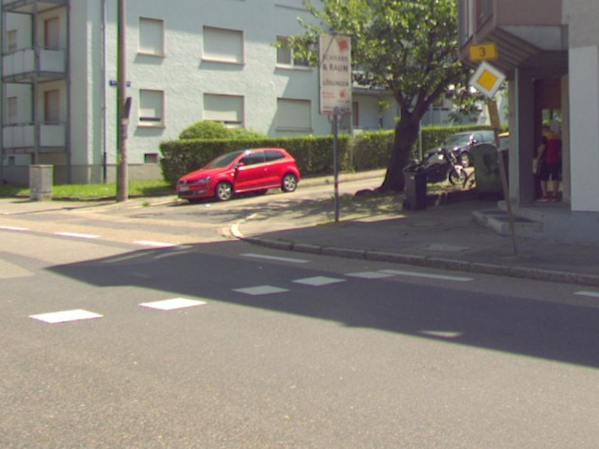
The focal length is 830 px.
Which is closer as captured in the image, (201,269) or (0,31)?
(201,269)

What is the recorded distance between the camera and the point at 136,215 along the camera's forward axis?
73.3 ft

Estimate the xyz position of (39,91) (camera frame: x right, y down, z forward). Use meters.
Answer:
(-10.19, -5.24, 34.60)

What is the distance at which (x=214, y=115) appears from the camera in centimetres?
3563

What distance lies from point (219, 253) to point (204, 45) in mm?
23030

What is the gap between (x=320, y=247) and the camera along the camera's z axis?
1378 cm

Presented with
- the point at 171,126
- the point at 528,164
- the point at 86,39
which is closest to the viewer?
the point at 528,164

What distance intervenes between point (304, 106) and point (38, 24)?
11.7 metres

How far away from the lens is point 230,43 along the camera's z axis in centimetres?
3591

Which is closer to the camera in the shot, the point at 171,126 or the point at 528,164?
the point at 528,164

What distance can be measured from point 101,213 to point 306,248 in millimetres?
11438

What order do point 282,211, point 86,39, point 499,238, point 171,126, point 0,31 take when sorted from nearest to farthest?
point 499,238 < point 282,211 < point 86,39 < point 171,126 < point 0,31

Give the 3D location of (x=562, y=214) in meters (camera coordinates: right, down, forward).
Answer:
(4.18, -0.12, 12.75)

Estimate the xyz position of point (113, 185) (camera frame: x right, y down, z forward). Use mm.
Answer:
(-6345, -1364, 30173)

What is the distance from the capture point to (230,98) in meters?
36.1

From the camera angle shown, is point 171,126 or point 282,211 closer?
point 282,211

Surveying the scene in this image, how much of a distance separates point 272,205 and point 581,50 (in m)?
11.7

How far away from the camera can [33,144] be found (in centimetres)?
3219

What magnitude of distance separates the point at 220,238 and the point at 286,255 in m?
3.37

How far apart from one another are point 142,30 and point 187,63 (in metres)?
2.20

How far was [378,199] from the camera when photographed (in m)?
21.1

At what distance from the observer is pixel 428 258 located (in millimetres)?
11821

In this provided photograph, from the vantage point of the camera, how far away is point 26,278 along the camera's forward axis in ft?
36.0
